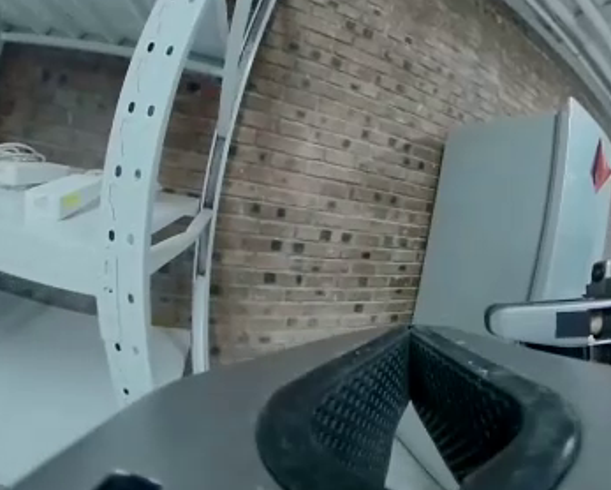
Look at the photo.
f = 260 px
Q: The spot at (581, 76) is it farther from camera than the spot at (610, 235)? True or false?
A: False.
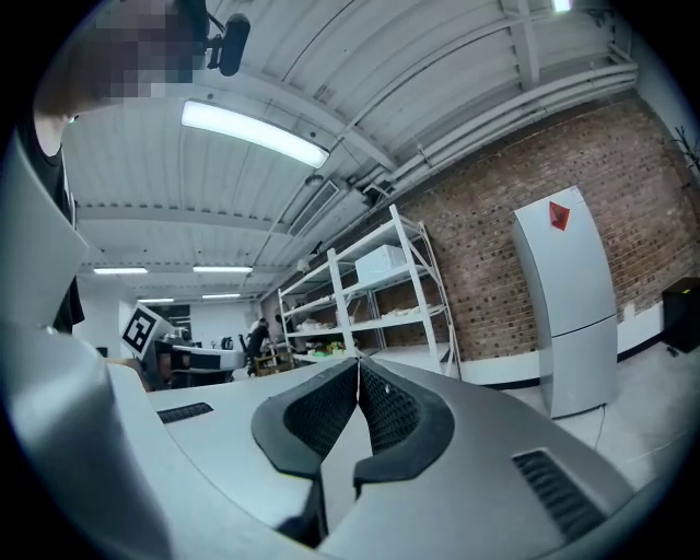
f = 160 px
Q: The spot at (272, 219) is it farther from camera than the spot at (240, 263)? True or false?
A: False.
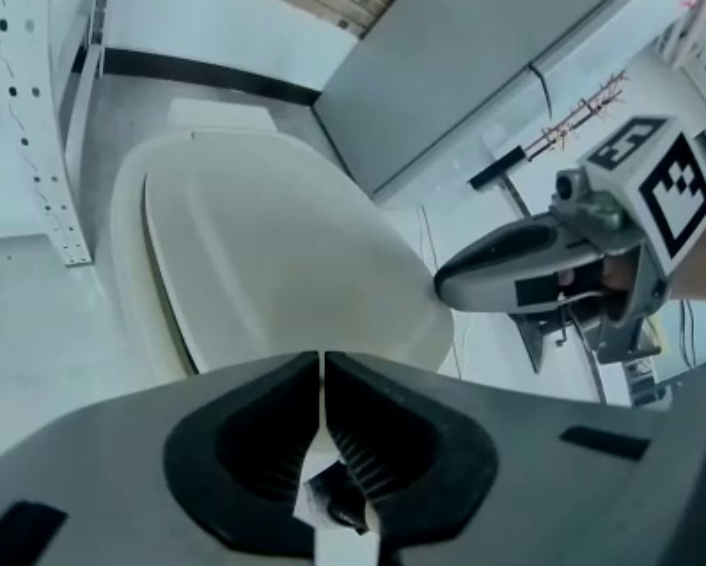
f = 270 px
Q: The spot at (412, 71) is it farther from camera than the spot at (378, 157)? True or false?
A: False.
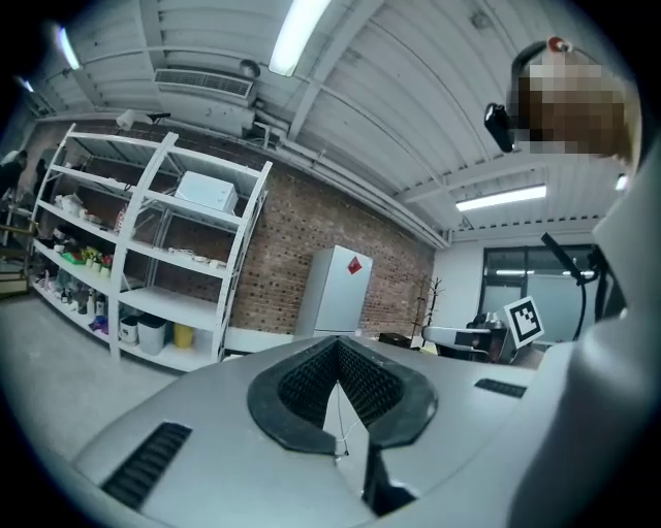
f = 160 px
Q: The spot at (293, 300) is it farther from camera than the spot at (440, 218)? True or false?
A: False.
